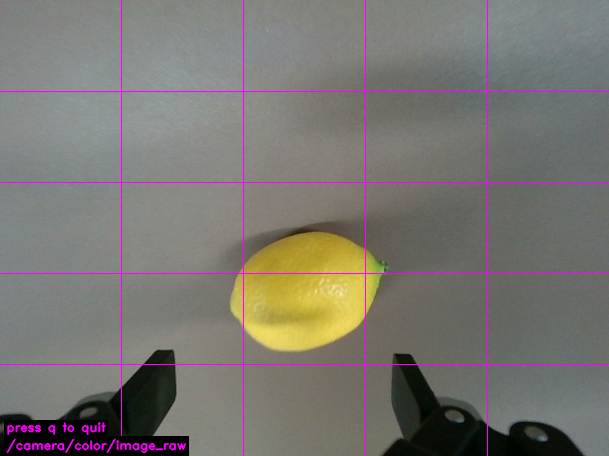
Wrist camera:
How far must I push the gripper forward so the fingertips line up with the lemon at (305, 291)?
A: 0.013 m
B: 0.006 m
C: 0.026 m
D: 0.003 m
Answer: C
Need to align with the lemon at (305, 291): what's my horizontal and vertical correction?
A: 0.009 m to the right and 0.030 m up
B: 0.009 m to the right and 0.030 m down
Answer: A
